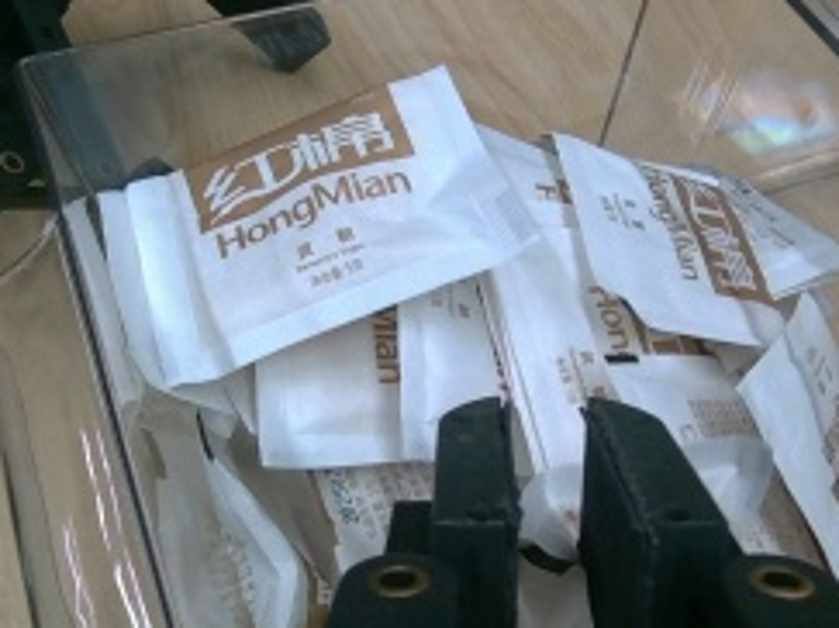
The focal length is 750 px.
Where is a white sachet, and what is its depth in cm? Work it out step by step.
Position in the image: (326, 381)
Opposite edges: (256, 394), (397, 385)
Size in the image = sqrt((397 - 256)^2 + (394 - 385)^2) = 141 px
Physical size ≈ 2.5 cm
Distance = focal length * physical size / size in the image = 750 * 2.5 / 141 = 13.3 cm
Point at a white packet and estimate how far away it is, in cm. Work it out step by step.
Position in the image: (353, 208)
Opposite edges: (147, 291), (483, 156)
Size in the image = sqrt((483 - 147)^2 + (291 - 156)^2) = 362 px
Physical size ≈ 6.6 cm
Distance = focal length * physical size / size in the image = 750 * 6.6 / 362 = 13.7 cm
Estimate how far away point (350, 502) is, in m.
0.135
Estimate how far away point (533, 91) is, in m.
0.282
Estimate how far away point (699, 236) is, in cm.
16.8
